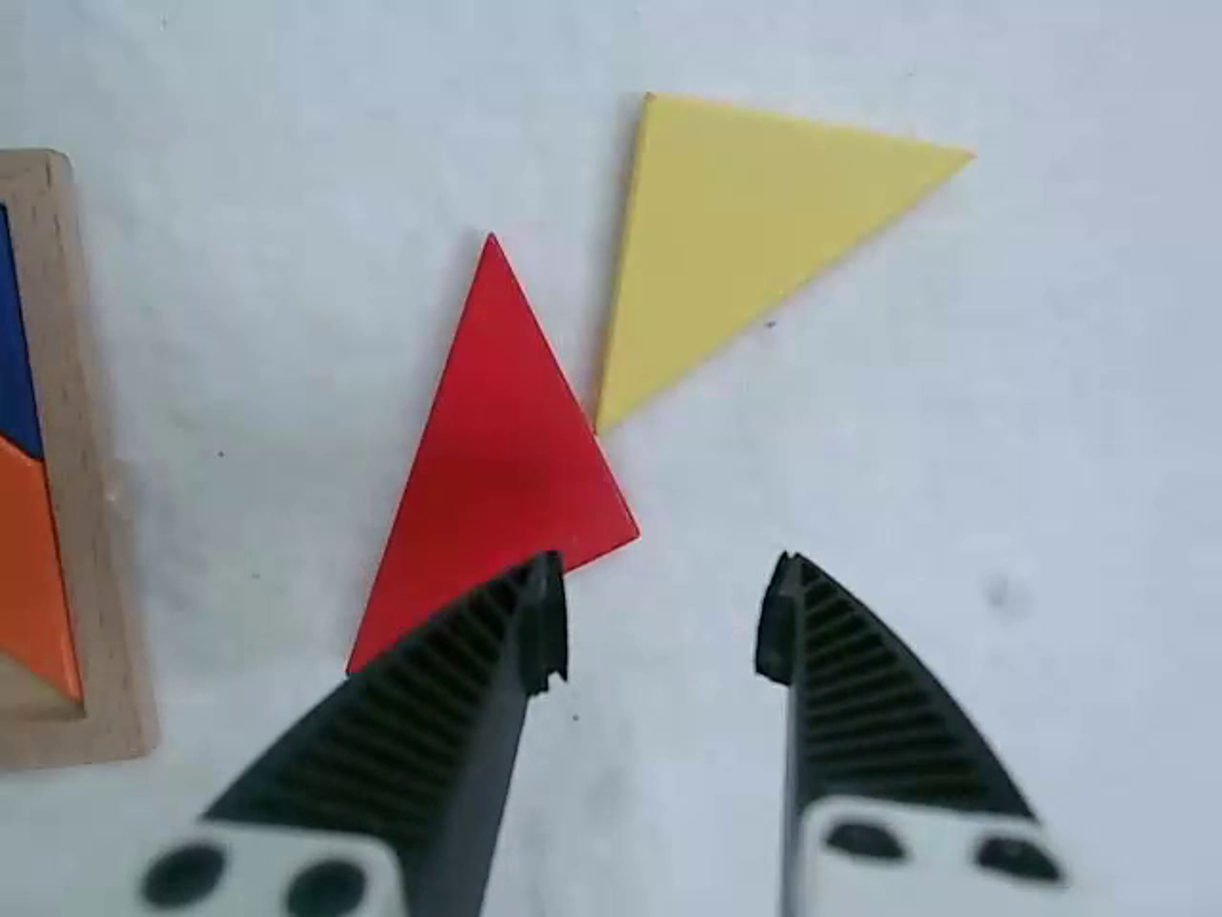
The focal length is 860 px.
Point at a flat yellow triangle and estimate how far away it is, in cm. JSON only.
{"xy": [747, 230], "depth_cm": 17.4}
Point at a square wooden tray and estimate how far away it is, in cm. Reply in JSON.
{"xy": [96, 572], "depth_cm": 17.7}
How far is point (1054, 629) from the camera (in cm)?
19.4
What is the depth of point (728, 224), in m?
0.174
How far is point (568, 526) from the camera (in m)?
0.179
